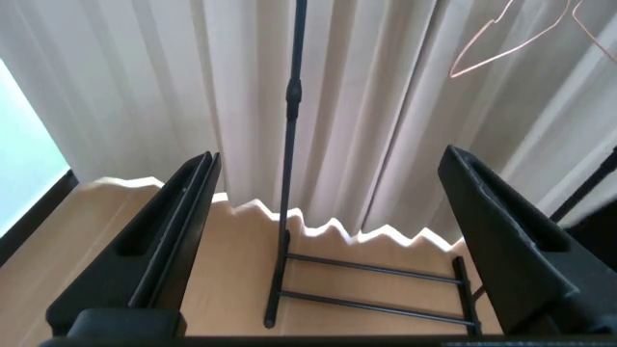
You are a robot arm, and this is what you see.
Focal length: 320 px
<question>If I'm looking through this camera, how far away is the spot at (254, 273)?</question>
<answer>About 1.27 m.</answer>
<question>How far is the spot at (264, 102) from me, looking through this camera?</question>
<answer>About 1.05 m.</answer>
<question>Based on this photo, what's the distance between the spot at (254, 273) and the spot at (35, 312)?</question>
<answer>About 0.77 m.</answer>
<question>How far is the spot at (295, 243) located from the spot at (264, 102)?</question>
<answer>About 0.64 m.</answer>
<question>What's the range from the camera to the spot at (35, 312)?</question>
<answer>About 1.08 m.</answer>
<question>the depth at the spot at (31, 193)?</question>
<answer>About 1.33 m.</answer>
